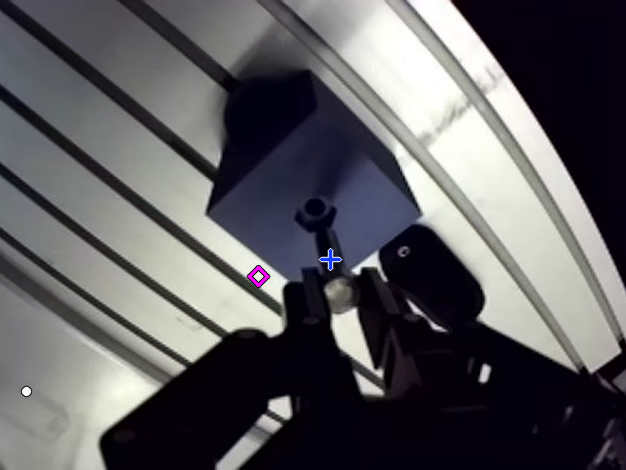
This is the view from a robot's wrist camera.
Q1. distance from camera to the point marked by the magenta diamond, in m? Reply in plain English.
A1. Looking through the camera, the point marked by the magenta diamond is about 0.334 metres away.

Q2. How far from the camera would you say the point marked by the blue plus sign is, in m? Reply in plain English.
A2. The camera sees the point marked by the blue plus sign at a depth of 0.187 metres.

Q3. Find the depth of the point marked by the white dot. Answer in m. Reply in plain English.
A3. The z-distance from the camera to the point marked by the white dot is 0.392 metres.

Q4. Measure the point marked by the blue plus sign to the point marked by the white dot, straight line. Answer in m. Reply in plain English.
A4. Taking depth into account, the point marked by the blue plus sign and the point marked by the white dot are 0.379 metres apart.

